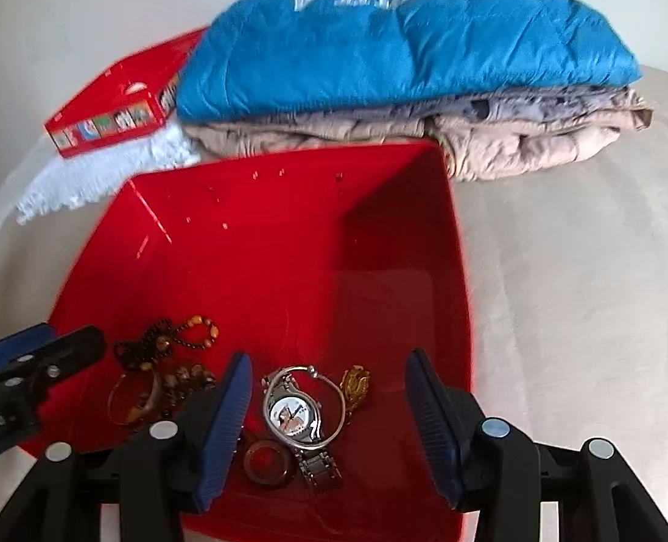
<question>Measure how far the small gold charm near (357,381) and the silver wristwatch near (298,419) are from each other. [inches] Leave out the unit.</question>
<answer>1.5</answer>
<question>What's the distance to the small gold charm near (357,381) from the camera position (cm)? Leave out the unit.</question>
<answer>20.3</answer>
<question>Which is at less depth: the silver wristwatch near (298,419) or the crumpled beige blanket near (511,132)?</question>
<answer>silver wristwatch</answer>
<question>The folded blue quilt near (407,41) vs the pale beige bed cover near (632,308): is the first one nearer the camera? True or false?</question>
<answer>false</answer>
